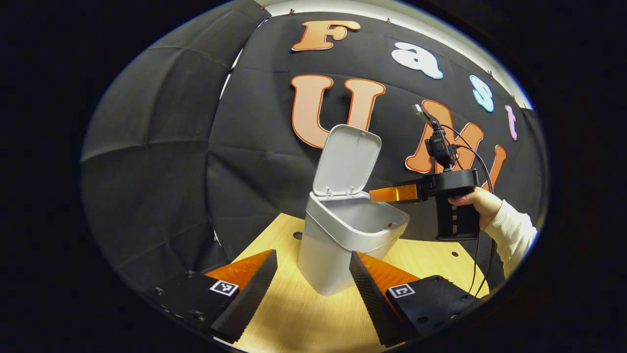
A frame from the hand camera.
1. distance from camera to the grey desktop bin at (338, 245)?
281 mm.
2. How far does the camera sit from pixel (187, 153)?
405 mm.
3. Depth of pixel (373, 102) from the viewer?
428 mm.
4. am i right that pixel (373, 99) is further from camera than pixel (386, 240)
Yes.
